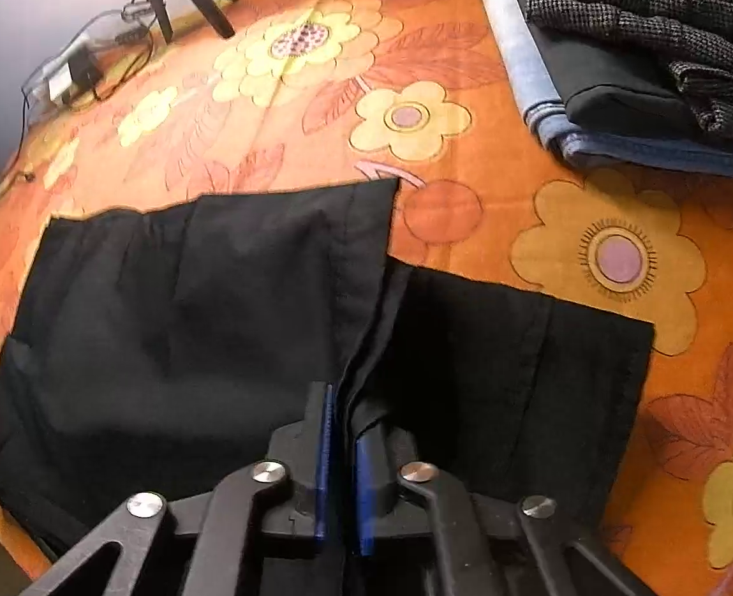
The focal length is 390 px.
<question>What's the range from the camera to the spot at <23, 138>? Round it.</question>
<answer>45 centimeters</answer>
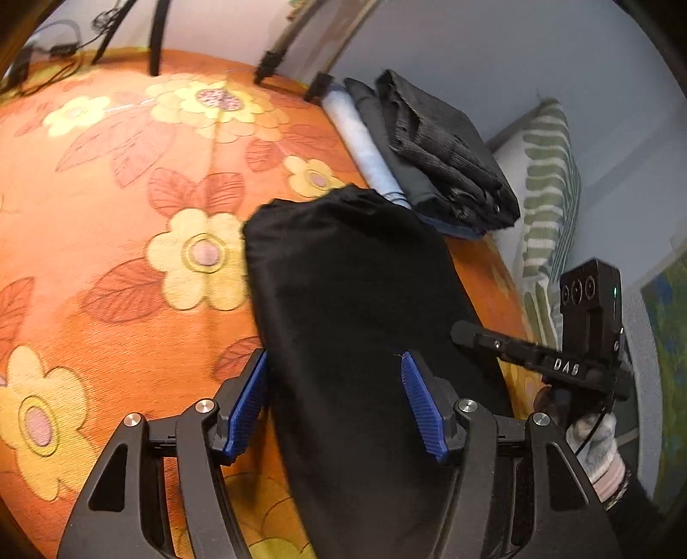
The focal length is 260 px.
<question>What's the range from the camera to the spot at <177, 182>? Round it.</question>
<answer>14 centimeters</answer>
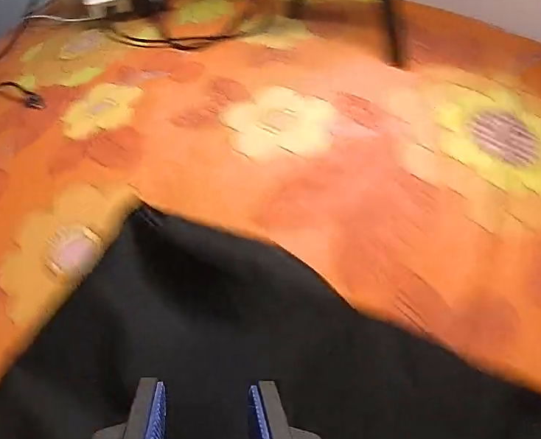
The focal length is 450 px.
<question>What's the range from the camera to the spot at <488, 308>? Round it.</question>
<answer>21 centimeters</answer>
